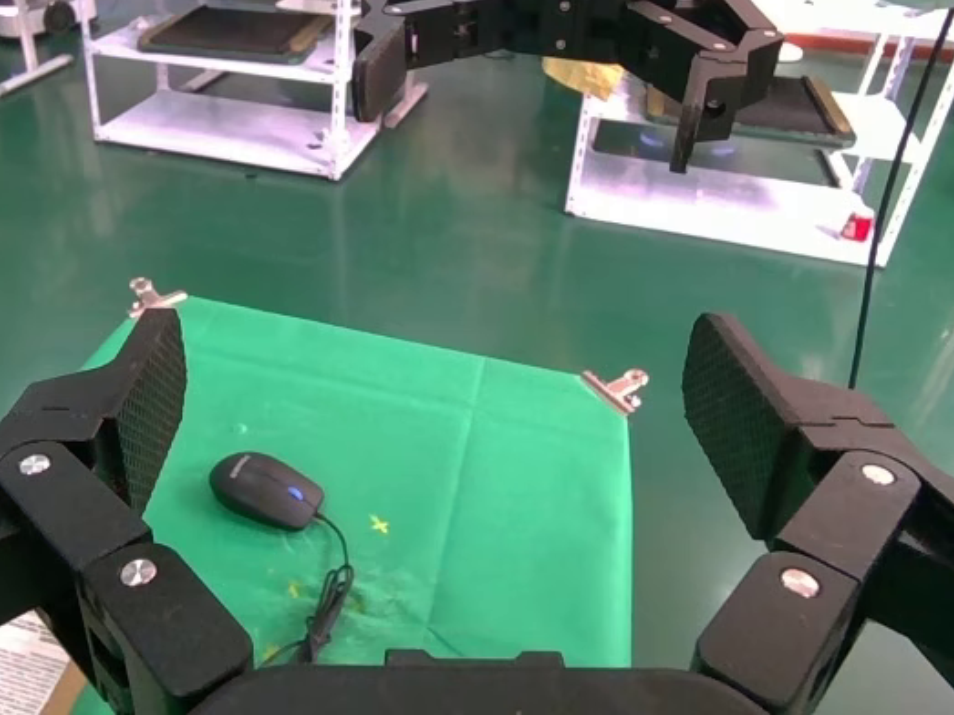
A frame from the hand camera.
- Planning a pinch grasp on the mouse: how wide is it? In cm, please. Round it. Number only.
= 5
- What's the end-to-end length of the mouse? In cm, please. Round it. Number only.
= 10
- How far does the camera sit from the mouse? In cm, please. Round it. Number only.
= 69
